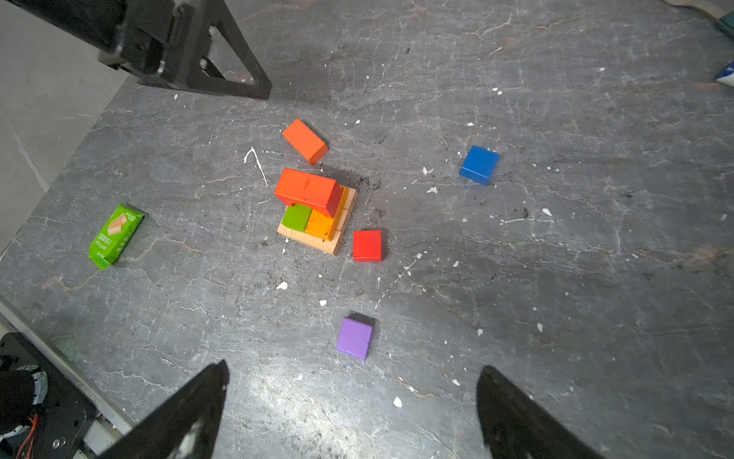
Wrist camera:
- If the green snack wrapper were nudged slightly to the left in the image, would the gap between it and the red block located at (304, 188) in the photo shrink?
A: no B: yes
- A: no
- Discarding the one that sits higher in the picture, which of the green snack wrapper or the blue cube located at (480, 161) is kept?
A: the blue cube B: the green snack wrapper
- B: the green snack wrapper
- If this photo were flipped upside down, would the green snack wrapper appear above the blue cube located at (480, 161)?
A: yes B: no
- A: yes
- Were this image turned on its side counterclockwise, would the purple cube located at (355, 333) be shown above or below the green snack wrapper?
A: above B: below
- A: above
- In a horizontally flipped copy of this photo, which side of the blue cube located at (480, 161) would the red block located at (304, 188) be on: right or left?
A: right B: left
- A: right
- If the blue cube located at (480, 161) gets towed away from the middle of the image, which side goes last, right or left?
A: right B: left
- B: left
